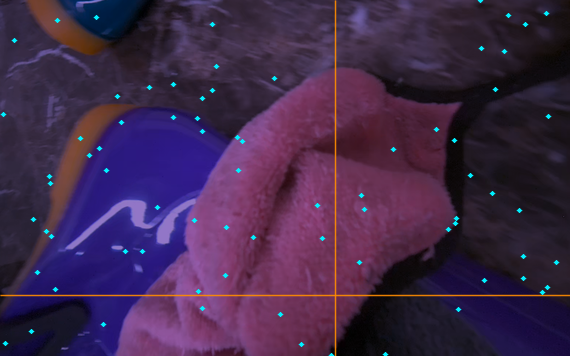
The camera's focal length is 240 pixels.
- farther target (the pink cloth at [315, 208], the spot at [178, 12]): The spot at [178, 12].
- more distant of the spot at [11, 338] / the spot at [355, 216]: The spot at [11, 338].
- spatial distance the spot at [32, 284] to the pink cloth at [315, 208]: 0.17 m.
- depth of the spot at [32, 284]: 0.14 m.
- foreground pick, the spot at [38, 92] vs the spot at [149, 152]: The spot at [149, 152].
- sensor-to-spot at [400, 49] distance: 0.13 m.
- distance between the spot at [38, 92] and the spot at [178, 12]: 0.25 m.
